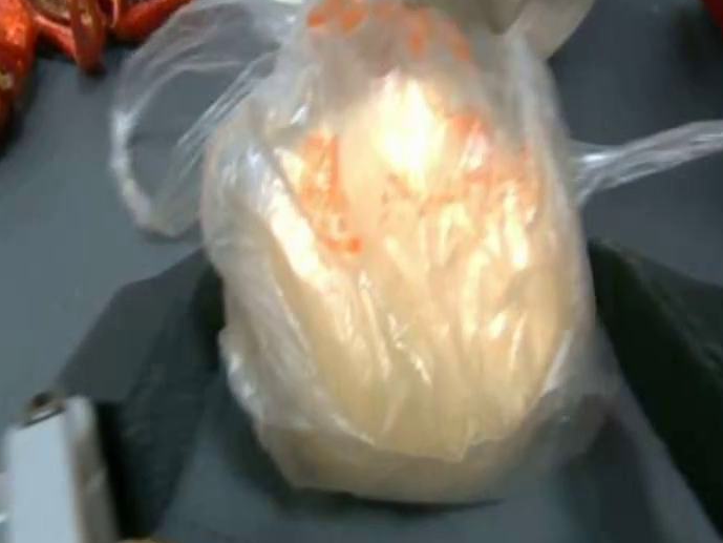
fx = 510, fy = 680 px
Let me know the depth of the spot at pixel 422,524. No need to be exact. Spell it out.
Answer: Four inches.
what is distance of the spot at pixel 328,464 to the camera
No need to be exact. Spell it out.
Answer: Four inches.
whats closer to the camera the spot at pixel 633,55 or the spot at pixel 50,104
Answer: The spot at pixel 50,104.
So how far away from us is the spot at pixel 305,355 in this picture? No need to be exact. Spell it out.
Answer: Four inches.
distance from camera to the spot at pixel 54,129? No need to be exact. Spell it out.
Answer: Eight inches.
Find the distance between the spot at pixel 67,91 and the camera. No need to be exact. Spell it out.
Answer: Eight inches.
